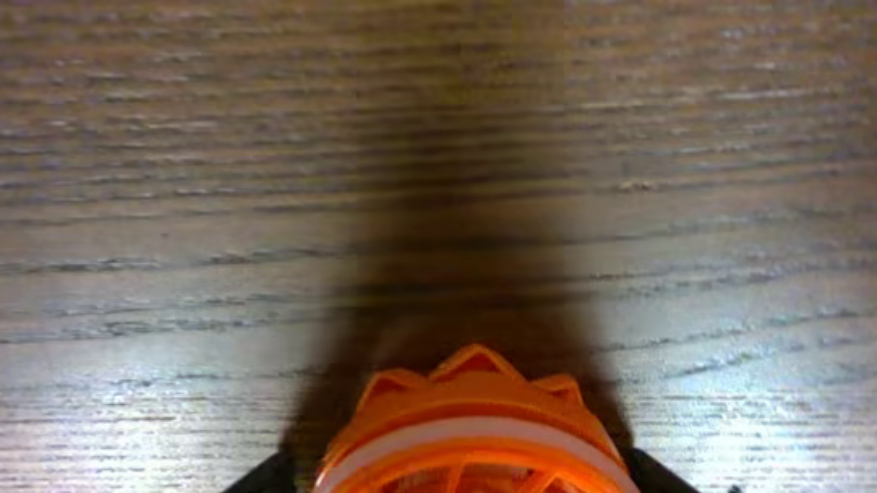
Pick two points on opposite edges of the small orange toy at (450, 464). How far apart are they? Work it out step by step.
Actual size ≈ 4.3 cm
Opposite edges: (325, 464), (623, 464)
Size in the image = 623 - 325 = 298 px
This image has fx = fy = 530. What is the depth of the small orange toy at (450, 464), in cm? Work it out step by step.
Depth = focal length * actual size / size in the image = 530 * 4.3 / 298 = 7.6 cm
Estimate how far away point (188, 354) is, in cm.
8.7
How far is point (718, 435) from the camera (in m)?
0.096
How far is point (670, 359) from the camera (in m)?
0.089
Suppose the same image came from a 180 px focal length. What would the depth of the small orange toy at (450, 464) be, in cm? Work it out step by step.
Depth = focal length * actual size / size in the image = 180 * 4.3 / 298 = 2.6 cm
